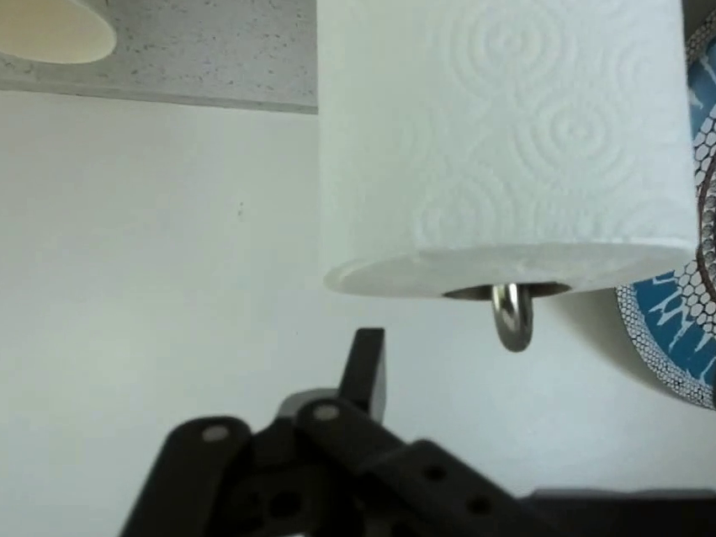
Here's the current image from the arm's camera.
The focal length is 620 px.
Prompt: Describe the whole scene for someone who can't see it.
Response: A large white paper roll with embossed circles sits on a metal rod in the upper part of the view, with a black gripper below it. A blue, white and dark patterned round object is partly visible at the right edge. The background is mostly plain white, with a speckled grey surface and part of a cream-coloured object at the top left.

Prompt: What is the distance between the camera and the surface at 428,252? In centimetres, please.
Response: The depth is 15.9 cm.

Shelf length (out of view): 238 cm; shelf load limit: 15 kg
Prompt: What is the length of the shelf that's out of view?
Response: The shelf is 238 cm long.

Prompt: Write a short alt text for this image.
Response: A robot gripper near a white paper roll, with a blue patterned round object to the right.

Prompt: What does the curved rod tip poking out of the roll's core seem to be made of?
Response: Shiny metal

